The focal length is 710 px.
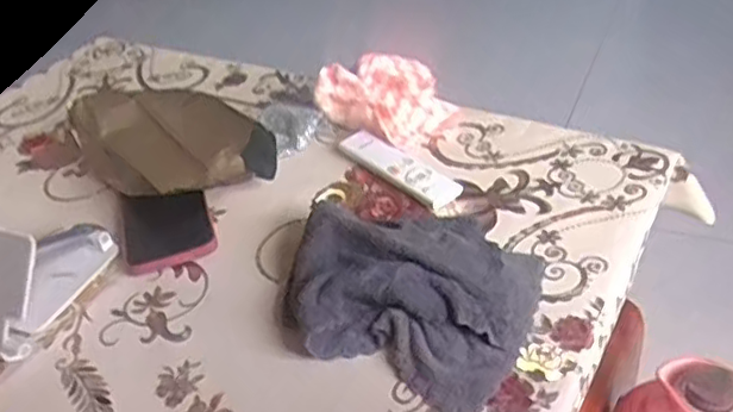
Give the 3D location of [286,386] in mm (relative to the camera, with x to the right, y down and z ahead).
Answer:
(-57, 127, 501)

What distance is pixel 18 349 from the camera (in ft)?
1.787

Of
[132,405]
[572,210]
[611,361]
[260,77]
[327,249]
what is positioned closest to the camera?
[132,405]

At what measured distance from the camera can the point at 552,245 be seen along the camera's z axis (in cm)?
58.6

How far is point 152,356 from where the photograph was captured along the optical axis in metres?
0.537

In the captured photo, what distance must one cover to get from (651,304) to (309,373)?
105.1 centimetres

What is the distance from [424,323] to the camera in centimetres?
51.1

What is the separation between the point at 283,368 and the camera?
0.516m

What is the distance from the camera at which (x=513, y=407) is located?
18.51 inches

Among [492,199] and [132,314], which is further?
[492,199]

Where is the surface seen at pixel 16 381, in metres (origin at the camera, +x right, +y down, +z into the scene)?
(-0.260, 0.130, 0.527)

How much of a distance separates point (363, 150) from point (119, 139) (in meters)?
0.237

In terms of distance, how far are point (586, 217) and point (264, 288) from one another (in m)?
0.280

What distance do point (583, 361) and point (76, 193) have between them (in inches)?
20.18

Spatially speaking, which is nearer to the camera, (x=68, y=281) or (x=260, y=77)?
(x=68, y=281)

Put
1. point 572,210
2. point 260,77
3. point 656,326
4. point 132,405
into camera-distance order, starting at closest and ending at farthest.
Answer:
point 132,405 → point 572,210 → point 260,77 → point 656,326

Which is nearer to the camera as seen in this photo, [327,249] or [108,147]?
[327,249]

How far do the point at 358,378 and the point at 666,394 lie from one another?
0.320 metres

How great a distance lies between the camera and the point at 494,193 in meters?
0.651

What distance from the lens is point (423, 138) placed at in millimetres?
723

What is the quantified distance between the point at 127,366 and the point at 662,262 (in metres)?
1.065

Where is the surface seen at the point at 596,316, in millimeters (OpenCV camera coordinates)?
(170, 81, 525)

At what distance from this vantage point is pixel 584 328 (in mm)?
518
